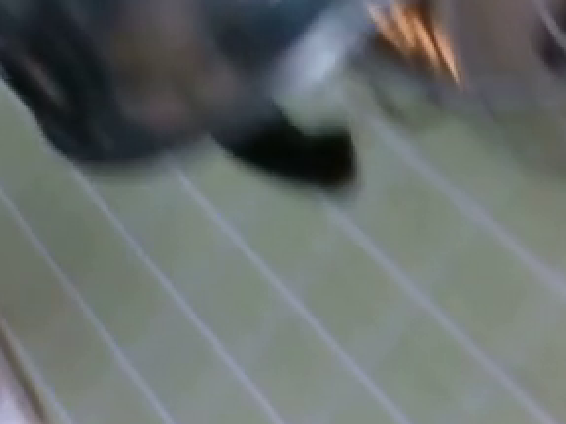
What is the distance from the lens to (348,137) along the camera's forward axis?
1.171 ft

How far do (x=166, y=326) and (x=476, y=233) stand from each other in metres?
0.162

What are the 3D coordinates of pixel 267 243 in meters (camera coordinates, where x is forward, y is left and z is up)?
(0.550, 0.007, -0.015)

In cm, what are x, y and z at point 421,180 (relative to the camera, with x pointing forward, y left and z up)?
(51.5, -6.0, 1.4)

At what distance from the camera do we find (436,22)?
50.9cm

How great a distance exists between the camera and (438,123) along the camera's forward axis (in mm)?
519

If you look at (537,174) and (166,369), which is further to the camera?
(166,369)

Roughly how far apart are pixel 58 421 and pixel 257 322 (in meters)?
0.120

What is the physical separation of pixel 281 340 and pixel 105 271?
11.8 centimetres

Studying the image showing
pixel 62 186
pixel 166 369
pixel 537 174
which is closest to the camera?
pixel 537 174

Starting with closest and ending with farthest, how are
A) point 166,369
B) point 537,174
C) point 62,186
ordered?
1. point 537,174
2. point 166,369
3. point 62,186

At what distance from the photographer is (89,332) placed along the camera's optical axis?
59.1 cm

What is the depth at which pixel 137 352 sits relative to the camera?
1.874 feet

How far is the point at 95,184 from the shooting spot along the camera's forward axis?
0.626m

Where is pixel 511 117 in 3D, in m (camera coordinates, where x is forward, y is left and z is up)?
(0.389, -0.075, 0.031)

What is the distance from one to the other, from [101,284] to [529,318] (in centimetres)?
23.0

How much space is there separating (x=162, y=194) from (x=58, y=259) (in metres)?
0.072

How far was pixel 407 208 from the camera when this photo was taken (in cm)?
51.4

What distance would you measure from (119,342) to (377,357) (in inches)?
5.69

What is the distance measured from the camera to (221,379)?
1.763 feet

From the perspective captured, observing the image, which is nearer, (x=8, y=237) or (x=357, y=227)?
(x=357, y=227)

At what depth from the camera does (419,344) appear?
489 millimetres

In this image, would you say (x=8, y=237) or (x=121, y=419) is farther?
(x=8, y=237)
